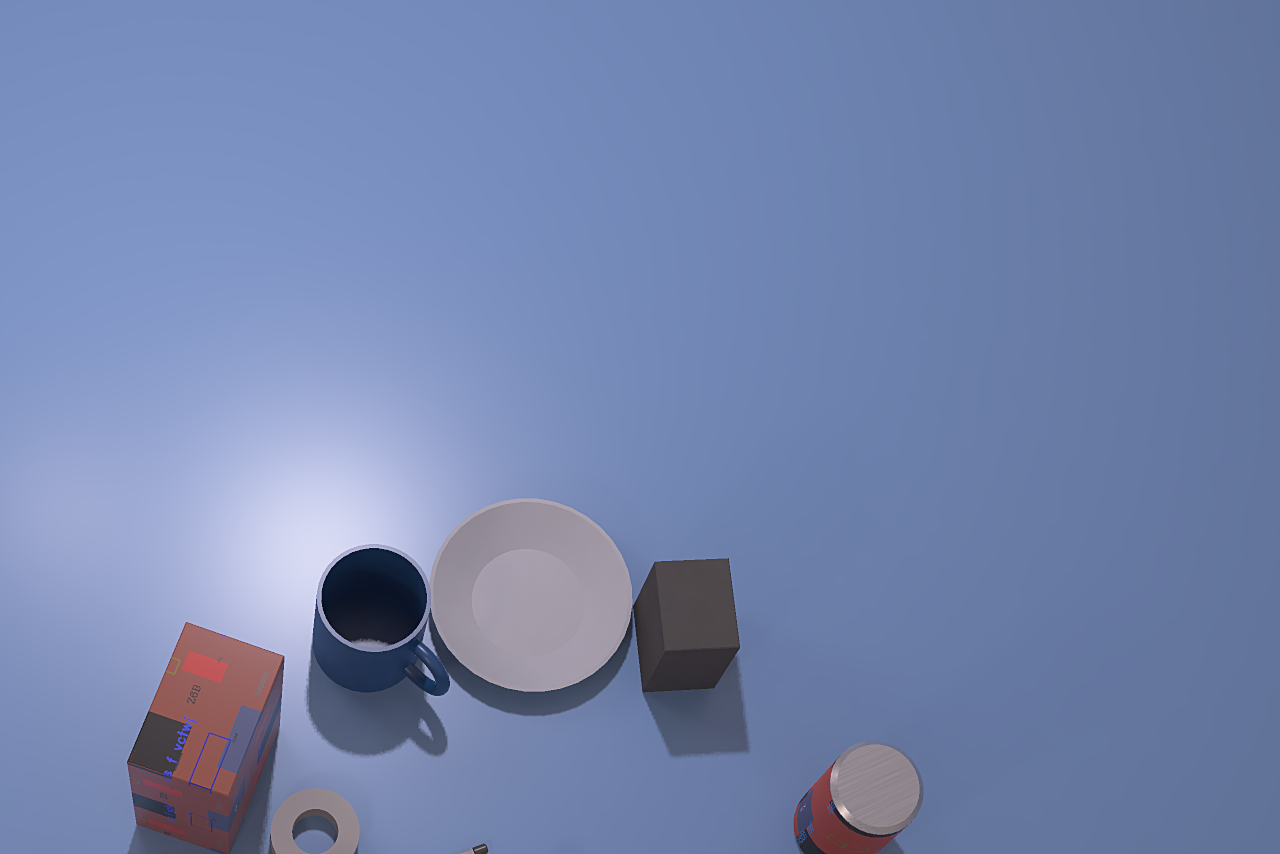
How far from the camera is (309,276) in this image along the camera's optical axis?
1.787 m

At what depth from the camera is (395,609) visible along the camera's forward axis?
1.685 m

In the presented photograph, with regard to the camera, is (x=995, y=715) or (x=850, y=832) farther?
(x=995, y=715)

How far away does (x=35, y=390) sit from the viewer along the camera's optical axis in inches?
67.41

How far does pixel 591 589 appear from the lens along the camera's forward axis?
67.43 inches

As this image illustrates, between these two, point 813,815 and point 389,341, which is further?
point 389,341

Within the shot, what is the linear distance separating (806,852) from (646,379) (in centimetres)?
39.1

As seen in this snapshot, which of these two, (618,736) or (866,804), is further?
(618,736)

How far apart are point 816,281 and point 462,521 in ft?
1.212

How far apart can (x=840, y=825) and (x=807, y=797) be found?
0.226 ft

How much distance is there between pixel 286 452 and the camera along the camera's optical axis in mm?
1725

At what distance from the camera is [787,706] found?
5.606 ft

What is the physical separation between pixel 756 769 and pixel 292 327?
0.490 metres

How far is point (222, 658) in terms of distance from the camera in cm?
148.3

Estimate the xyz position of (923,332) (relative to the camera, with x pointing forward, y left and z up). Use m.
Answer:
(1.856, -0.230, 0.077)

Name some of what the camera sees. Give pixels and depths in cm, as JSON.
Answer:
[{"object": "mug", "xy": [375, 616], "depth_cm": 168.0}, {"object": "can", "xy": [859, 801], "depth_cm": 156.0}]

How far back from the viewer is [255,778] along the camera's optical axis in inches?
62.65

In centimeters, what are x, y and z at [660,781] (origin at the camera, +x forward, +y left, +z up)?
(167.0, -1.5, -25.9)
